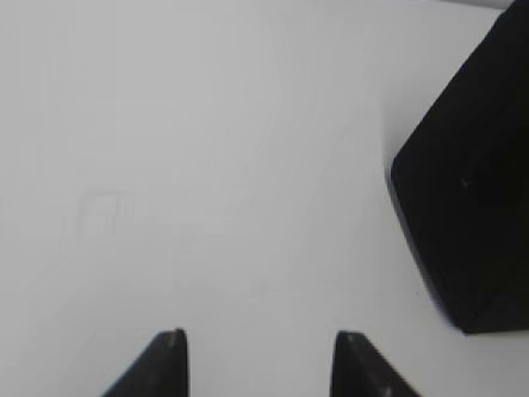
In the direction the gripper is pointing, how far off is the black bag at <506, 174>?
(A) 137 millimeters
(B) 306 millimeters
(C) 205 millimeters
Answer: C
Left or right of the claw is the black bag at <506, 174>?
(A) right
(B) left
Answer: A
